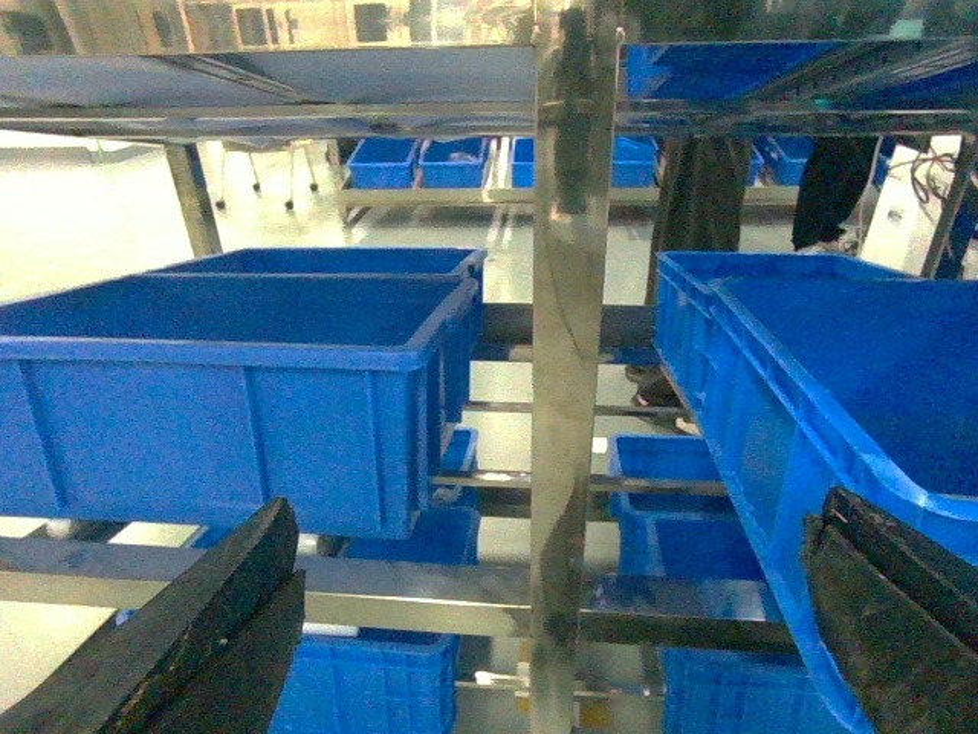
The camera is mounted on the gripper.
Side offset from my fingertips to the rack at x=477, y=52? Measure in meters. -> 0.02 left
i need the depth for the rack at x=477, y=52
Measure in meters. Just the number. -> 0.30
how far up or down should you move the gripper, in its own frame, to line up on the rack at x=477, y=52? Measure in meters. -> 0.05 up
